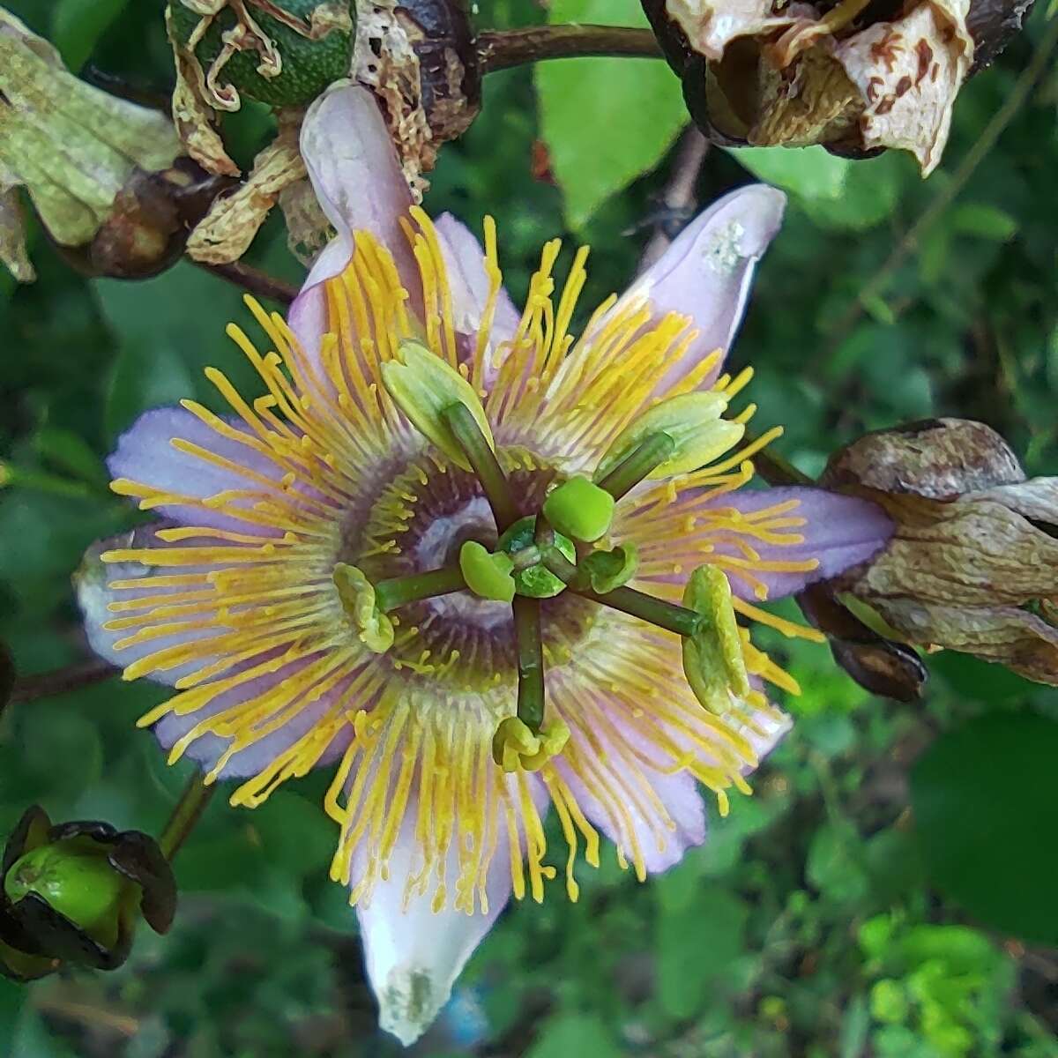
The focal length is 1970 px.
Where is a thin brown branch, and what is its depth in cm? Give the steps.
Location: (562, 44)
Opposite edges: (477, 48), (655, 38)
Apparent size = sqrt((655 - 477)^2 + (48 - 38)^2) = 178 px
Physical size: about 1.2 cm
Depth = focal length * physical size / apparent size = 1970 * 1.2 / 178 = 13.3 cm
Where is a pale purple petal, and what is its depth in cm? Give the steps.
Location: (349, 192)
Opposite edges: (313, 351), (360, 86)
Apparent size = sqrt((360 - 313)^2 + (351 - 86)^2) = 269 px
Physical size: about 1.6 cm
Depth = focal length * physical size / apparent size = 1970 * 1.6 / 269 = 11.7 cm
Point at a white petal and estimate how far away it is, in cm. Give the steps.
Location: (424, 933)
Opposite edges: (384, 1028), (532, 778)
Apparent size = sqrt((532 - 384)^2 + (1028 - 778)^2) = 291 px
Physical size: about 1.9 cm
Depth = focal length * physical size / apparent size = 1970 * 1.9 / 291 = 12.9 cm
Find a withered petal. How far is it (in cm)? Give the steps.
Location: (926, 459)
Opposite edges: (826, 465), (1017, 457)
Apparent size = sqrt((1017 - 826)^2 + (465 - 457)^2) = 191 px
Physical size: about 1.2 cm
Depth = focal length * physical size / apparent size = 1970 * 1.2 / 191 = 12.4 cm
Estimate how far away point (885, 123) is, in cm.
10.8
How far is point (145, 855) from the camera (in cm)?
12.3
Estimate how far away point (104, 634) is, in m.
0.12
